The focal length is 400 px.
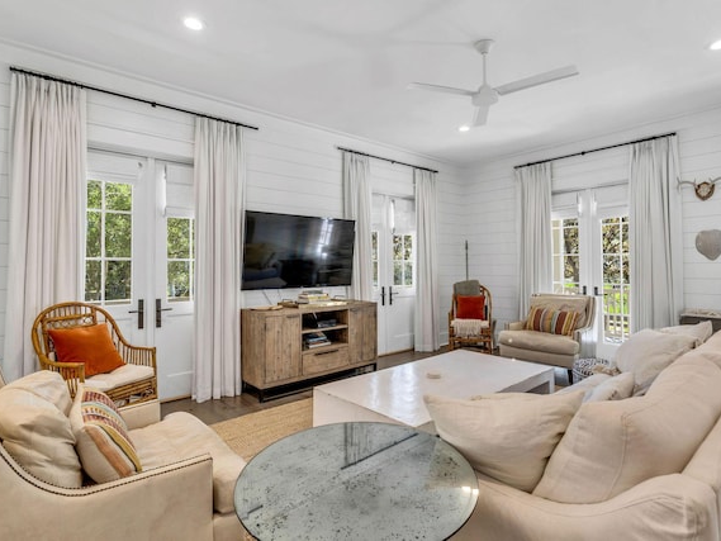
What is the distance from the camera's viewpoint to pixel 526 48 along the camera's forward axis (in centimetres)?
303

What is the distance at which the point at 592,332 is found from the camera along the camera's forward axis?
16.2ft

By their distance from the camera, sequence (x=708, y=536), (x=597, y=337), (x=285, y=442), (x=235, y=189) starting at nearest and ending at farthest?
(x=708, y=536)
(x=285, y=442)
(x=235, y=189)
(x=597, y=337)

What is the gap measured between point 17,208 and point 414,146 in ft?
14.0

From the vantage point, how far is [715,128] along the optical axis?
4.06 m

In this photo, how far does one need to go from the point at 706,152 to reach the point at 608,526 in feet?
15.9

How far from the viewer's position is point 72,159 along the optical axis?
3258 millimetres

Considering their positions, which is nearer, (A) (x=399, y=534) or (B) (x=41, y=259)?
(A) (x=399, y=534)

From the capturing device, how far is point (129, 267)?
372cm

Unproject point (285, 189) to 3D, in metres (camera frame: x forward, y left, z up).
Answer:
(4.50, 0.82, 0.90)

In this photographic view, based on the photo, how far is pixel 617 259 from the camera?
4.85 meters

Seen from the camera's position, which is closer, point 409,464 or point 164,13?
point 409,464

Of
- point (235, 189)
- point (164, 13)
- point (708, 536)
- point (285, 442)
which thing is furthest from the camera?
point (235, 189)

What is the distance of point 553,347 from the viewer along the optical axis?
13.8ft

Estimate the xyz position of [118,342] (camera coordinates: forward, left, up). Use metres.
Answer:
(3.45, 2.01, -0.60)

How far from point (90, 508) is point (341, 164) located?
4.33 meters

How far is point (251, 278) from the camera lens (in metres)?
4.14

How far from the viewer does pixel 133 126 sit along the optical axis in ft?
11.8

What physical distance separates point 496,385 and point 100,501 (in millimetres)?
2251

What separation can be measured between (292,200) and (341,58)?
1.72 metres

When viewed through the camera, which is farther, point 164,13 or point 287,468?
point 164,13

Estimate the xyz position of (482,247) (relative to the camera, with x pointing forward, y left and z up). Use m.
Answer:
(6.26, -1.93, 0.36)

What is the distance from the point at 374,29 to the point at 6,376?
11.7ft
